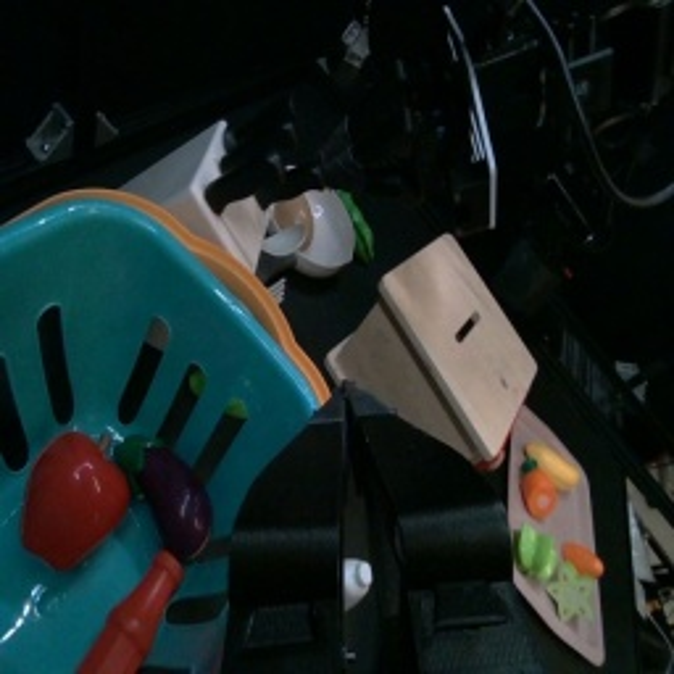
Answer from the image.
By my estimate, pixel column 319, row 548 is 7 centimetres from the camera.
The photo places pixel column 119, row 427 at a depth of 29 centimetres.
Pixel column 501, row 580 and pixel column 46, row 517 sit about 24 centimetres from each other.
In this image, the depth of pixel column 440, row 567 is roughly 7 centimetres.
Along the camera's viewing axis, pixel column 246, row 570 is 7 centimetres out.
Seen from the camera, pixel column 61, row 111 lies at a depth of 33 centimetres.
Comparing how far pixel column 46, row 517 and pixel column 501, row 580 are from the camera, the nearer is pixel column 501, row 580.
